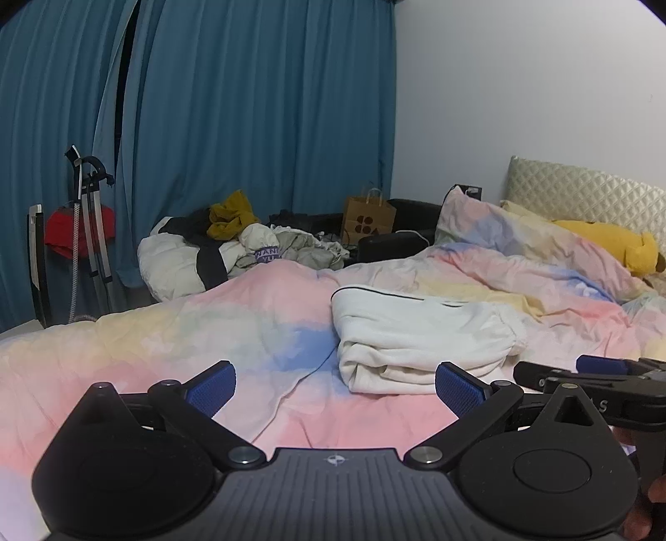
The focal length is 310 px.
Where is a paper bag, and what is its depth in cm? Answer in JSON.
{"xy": [369, 214], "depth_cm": 183.2}
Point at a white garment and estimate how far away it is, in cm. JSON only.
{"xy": [396, 338], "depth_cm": 46.7}
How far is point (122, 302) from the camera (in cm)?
134.9
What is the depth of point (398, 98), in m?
1.873
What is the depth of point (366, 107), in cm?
186.6
